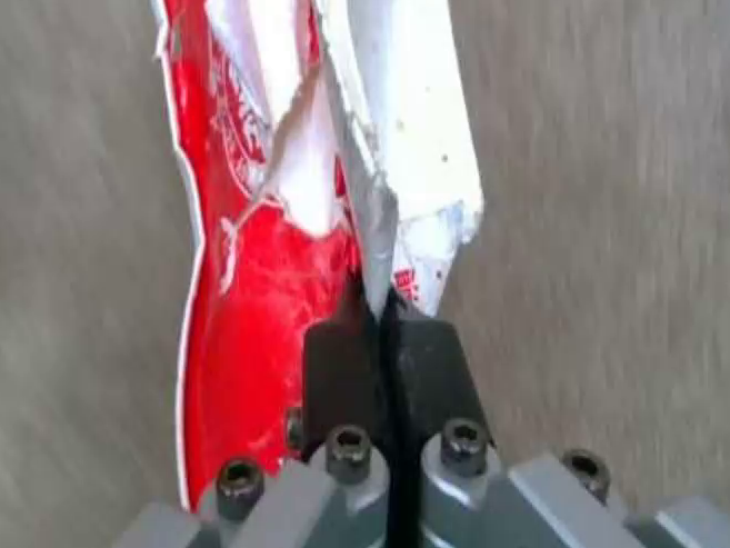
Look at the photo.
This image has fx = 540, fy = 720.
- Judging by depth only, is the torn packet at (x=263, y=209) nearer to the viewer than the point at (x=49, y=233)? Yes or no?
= yes
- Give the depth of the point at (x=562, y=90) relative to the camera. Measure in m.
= 0.302
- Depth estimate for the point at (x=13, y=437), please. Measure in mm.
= 242
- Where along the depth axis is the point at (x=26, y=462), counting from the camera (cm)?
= 23.8
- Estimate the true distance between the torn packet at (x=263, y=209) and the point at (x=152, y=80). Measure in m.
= 0.190
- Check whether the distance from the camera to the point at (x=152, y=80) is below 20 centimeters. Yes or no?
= no
